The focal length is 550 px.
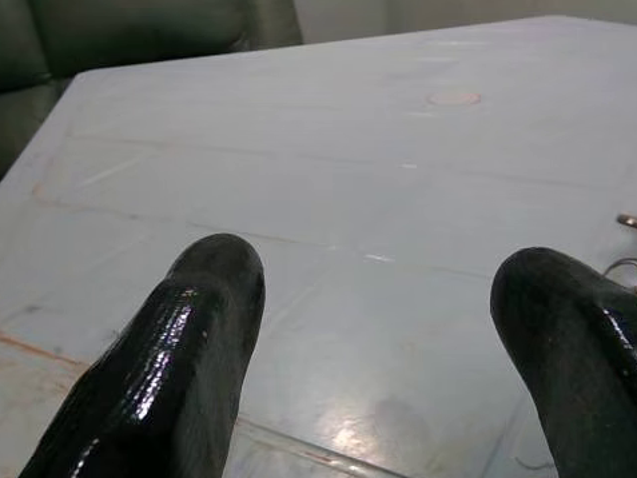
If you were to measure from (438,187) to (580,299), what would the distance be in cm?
27.2

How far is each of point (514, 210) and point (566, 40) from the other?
1.803 ft

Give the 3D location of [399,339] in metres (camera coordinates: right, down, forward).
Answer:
(0.033, 0.040, 0.221)

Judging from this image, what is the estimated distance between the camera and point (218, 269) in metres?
0.092

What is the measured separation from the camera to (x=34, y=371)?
0.755 ft

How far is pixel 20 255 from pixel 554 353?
32.0 cm

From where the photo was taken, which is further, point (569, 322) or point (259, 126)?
point (259, 126)

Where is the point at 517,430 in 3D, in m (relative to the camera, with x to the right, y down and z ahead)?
(0.064, 0.062, 0.175)

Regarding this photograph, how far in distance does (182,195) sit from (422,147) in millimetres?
178

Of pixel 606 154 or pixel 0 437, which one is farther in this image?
pixel 606 154

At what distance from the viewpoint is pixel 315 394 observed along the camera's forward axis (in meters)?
0.200

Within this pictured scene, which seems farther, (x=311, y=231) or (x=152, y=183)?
(x=152, y=183)

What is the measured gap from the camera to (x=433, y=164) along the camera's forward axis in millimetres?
375

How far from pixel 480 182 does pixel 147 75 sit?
564mm

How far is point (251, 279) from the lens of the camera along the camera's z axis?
0.099 m

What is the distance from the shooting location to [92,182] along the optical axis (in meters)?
0.417

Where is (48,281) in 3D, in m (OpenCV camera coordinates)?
(-0.141, 0.022, 0.293)

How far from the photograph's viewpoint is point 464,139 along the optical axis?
411 mm

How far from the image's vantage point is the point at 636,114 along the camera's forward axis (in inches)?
16.64

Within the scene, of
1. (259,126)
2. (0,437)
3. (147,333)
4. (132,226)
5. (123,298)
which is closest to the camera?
(147,333)

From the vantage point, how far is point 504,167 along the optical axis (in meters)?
0.357

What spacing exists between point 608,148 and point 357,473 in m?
0.302

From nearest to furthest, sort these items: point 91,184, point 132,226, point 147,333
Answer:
point 147,333 → point 132,226 → point 91,184
